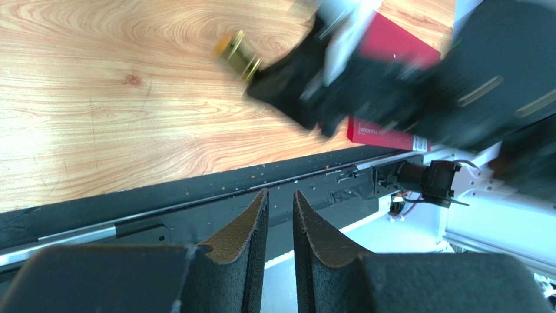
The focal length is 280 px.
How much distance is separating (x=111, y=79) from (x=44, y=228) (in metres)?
0.16

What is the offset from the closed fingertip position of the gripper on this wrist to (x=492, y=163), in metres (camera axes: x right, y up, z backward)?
(0.141, 0.016, -0.036)

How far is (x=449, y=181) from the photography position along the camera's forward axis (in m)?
0.52

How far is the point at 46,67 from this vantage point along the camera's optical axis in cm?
25.0

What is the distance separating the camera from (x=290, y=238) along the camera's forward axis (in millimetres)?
464

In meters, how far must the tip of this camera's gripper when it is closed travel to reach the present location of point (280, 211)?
0.30

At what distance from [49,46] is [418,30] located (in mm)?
647

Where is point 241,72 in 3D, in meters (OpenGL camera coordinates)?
(-0.040, 0.087, -0.281)

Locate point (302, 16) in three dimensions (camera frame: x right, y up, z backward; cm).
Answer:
(3.0, 21.1, -41.4)

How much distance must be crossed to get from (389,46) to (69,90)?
52.8 cm

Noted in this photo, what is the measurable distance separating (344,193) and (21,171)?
1.493 feet

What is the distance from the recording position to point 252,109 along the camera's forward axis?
38.7 cm

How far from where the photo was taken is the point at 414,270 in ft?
0.10

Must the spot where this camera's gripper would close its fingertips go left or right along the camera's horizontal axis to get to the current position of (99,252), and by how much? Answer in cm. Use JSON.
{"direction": "left", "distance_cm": 2.0}

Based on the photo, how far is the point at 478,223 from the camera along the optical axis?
80.3cm

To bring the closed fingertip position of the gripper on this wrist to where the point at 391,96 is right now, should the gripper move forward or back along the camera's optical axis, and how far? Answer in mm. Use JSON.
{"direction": "forward", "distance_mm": 48}

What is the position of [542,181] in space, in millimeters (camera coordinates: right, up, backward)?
(159, -13, -170)

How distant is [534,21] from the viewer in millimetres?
126

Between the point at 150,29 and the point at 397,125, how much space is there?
0.873ft

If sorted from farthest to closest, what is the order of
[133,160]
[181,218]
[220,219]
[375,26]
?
[375,26] → [220,219] → [181,218] → [133,160]

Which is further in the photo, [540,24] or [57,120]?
[57,120]

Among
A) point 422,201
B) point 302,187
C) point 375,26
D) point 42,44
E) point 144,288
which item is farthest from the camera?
point 422,201

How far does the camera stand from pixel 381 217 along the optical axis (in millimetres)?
633

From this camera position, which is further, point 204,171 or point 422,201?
point 422,201

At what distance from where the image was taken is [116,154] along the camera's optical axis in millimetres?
294

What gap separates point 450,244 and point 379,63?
2.838 ft

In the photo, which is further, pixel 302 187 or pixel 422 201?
pixel 422 201
